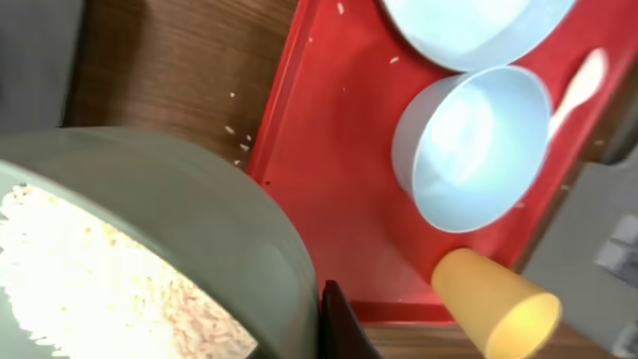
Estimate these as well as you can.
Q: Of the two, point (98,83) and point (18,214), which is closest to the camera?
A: point (18,214)
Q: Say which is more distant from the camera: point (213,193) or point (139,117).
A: point (139,117)
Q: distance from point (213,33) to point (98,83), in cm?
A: 6.7
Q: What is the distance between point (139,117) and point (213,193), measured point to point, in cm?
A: 14.3
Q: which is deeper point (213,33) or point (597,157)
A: point (597,157)
